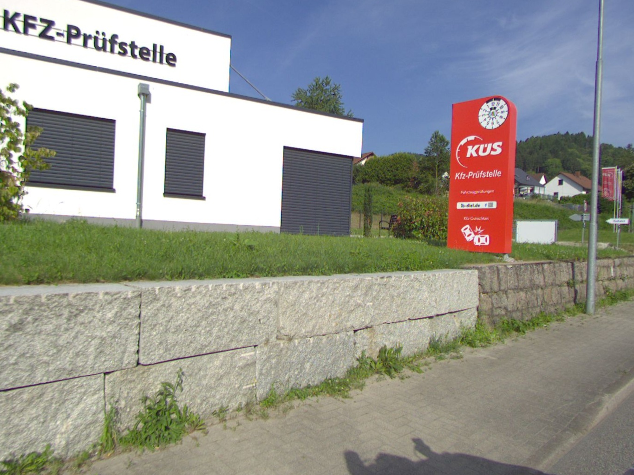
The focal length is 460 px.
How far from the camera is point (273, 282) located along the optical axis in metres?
3.92

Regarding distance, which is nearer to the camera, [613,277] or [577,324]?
[577,324]

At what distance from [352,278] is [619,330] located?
17.4ft

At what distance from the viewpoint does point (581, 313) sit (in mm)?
8770

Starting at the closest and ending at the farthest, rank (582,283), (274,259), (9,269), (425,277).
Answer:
(9,269) → (274,259) → (425,277) → (582,283)

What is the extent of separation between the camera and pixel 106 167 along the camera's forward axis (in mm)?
9447

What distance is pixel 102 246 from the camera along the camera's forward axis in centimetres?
415

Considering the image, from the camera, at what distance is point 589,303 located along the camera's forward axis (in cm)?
929

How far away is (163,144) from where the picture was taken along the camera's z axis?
10.0 meters

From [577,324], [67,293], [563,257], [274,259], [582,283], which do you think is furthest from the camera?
[563,257]

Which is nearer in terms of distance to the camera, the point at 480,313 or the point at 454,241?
the point at 480,313

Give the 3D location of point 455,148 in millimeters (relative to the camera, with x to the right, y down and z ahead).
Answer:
(2889, -1800, 10018)

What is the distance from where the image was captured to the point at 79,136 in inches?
359

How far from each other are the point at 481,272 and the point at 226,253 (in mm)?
3899

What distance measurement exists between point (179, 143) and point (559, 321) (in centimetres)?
823

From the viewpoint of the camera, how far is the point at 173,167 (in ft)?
33.6

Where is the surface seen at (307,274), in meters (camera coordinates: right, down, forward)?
(-0.11, 0.36, 4.61)

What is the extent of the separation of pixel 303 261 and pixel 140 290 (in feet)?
7.21

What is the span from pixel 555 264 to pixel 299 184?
6.08 metres

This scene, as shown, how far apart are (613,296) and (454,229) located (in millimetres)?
3946

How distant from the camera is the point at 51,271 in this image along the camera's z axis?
3053 millimetres

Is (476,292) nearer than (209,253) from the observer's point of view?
No

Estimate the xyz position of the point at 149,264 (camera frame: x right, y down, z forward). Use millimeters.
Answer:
(-1398, 216, 3742)
